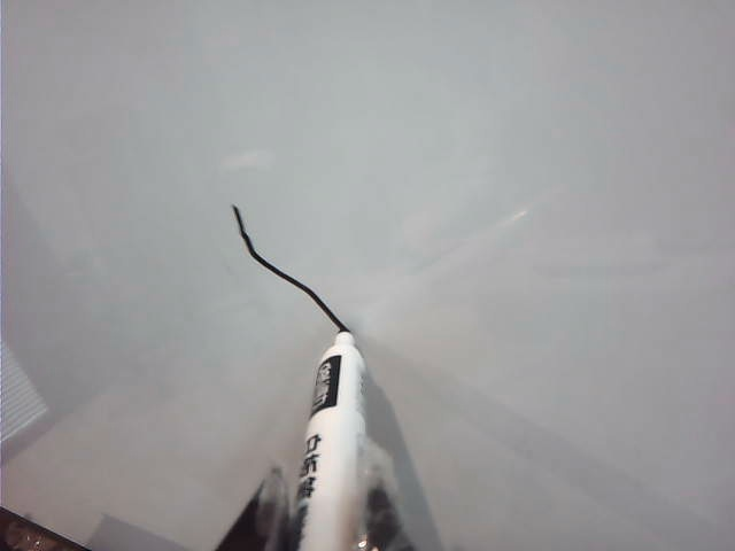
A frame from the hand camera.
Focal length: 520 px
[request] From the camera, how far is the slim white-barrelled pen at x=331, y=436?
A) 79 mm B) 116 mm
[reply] B
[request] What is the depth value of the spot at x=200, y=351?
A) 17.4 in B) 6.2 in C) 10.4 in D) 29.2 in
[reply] C
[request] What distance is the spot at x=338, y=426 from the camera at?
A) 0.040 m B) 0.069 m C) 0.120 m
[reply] C
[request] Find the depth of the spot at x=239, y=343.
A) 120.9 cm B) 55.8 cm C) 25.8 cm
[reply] C
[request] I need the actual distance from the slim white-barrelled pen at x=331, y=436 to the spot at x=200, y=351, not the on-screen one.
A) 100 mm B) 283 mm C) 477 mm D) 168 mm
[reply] D
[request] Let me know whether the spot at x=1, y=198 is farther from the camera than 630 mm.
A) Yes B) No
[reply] B
